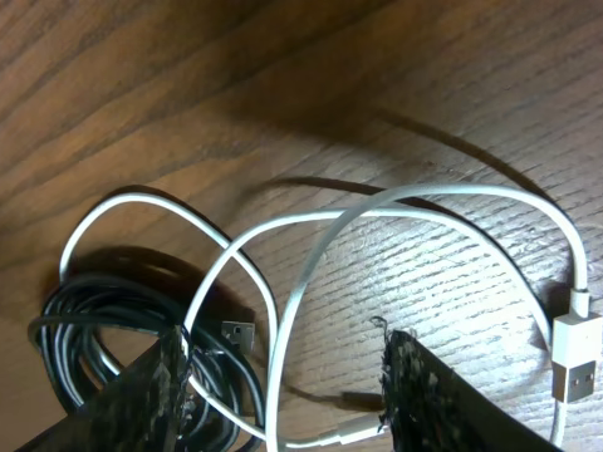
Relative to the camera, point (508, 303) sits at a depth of 5.2 in.
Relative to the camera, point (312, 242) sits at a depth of 5.4 in.
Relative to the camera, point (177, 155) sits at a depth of 5.3 in.
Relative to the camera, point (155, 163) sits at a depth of 5.5 in.
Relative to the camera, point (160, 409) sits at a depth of 3.3 in.
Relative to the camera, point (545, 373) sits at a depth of 5.4 in.
